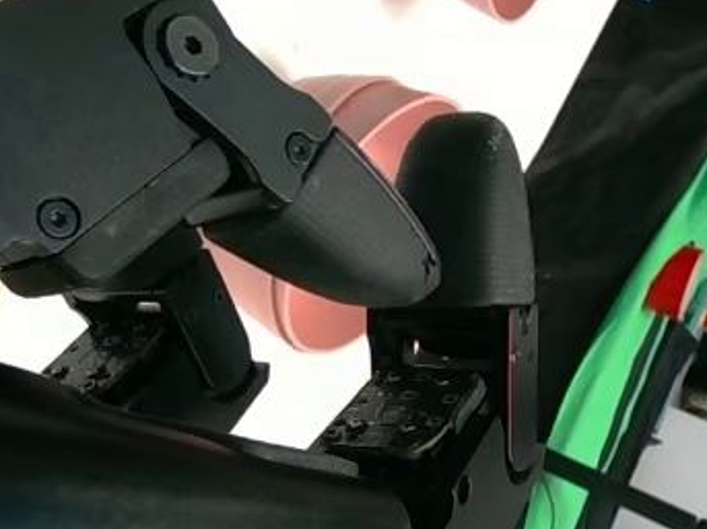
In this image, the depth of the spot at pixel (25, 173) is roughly 8 cm.
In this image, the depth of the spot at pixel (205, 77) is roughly 9 cm.
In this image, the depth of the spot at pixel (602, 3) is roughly 70 cm.
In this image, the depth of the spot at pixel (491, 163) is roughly 13 cm.
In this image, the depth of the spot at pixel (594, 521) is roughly 125 cm.
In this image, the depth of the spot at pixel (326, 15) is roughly 38 cm.
